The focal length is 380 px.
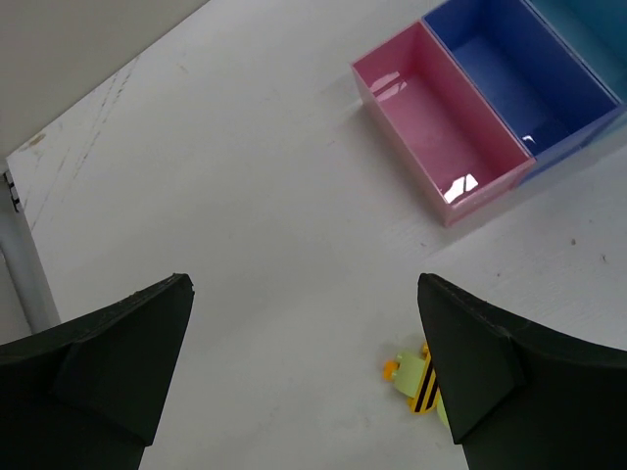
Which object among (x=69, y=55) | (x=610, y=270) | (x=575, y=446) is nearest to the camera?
(x=575, y=446)

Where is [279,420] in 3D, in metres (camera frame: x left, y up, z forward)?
(0.037, -0.180, 0.381)

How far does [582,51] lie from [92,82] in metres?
0.579

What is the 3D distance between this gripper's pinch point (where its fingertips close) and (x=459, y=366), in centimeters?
6.5

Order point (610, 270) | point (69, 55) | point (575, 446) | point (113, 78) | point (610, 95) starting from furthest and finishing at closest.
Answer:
point (113, 78), point (69, 55), point (610, 270), point (610, 95), point (575, 446)

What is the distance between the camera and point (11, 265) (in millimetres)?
583

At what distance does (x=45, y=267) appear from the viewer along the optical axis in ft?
1.607

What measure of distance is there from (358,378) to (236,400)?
0.130 metres

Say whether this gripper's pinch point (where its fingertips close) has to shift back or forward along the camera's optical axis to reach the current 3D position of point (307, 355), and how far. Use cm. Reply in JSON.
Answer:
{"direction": "forward", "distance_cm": 23.6}

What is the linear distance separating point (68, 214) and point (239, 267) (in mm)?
259

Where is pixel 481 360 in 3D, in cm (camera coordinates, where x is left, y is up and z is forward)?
(-4.0, -3.0, 9.3)

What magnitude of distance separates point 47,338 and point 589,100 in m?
0.388

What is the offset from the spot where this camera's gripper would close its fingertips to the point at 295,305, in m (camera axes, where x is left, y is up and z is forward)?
(0.016, -0.052, 0.248)

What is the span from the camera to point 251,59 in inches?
18.31

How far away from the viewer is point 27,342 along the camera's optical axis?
0.084 m

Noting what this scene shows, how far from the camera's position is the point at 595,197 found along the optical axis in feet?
1.131

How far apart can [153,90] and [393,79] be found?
0.310 metres

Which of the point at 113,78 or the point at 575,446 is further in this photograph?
the point at 113,78

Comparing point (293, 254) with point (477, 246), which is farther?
point (293, 254)

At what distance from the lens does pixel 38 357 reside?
0.071 m

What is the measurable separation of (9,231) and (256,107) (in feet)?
1.505

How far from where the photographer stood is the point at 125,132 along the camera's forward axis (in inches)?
19.49

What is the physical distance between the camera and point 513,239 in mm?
356

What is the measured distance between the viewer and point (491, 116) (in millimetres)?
314

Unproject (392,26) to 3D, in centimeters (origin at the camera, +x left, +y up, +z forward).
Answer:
(-8.5, 23.9, 42.5)

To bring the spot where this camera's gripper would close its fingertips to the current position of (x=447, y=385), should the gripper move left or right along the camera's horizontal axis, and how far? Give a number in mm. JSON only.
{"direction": "right", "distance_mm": 46}
